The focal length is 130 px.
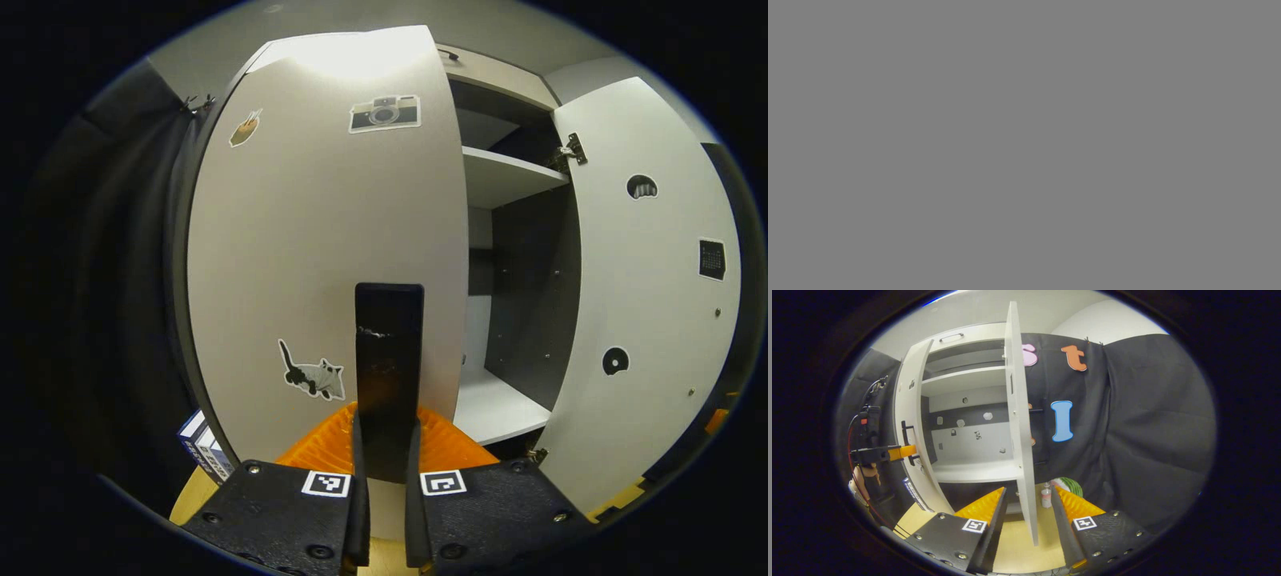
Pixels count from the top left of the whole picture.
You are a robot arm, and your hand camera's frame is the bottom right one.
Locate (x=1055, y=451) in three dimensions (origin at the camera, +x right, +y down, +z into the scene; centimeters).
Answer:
(18.8, 12.0, 83.5)

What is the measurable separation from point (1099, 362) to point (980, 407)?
37.12 inches

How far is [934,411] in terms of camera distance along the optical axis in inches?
21.86

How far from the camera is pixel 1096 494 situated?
97.7cm

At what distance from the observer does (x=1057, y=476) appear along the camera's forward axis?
89.2cm

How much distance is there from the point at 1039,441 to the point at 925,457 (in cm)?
65.5

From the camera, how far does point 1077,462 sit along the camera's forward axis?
0.89 meters

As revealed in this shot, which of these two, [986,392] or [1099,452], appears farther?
[1099,452]

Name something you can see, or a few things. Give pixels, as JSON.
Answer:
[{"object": "small bottle", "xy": [1045, 497]}]

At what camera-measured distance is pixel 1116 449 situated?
2.495 feet

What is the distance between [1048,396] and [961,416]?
1.705 feet

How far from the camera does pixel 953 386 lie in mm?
471

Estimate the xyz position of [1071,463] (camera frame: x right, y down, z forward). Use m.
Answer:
(0.316, 0.226, 0.876)

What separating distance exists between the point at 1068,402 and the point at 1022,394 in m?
0.68

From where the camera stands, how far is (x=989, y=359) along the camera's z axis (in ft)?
1.77

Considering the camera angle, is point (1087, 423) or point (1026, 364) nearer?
point (1026, 364)

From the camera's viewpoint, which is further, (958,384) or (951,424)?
(951,424)

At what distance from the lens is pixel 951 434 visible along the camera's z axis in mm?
602
